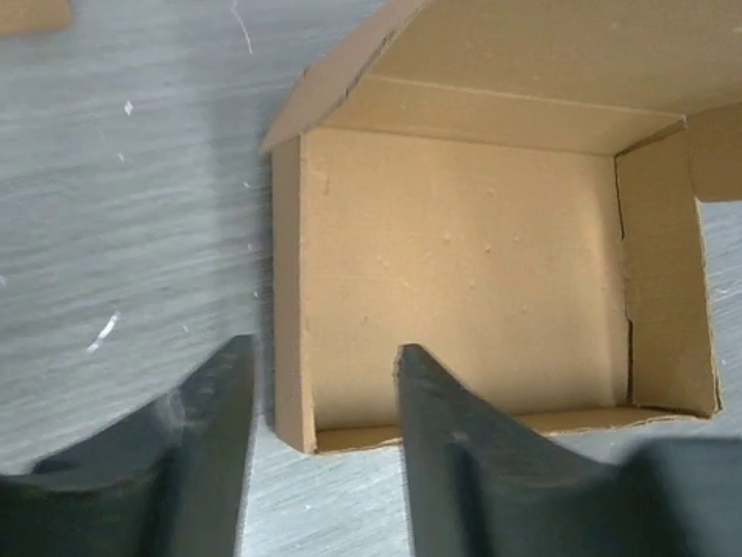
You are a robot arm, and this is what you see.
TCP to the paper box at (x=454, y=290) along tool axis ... 6.1 inches
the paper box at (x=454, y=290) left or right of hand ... Right
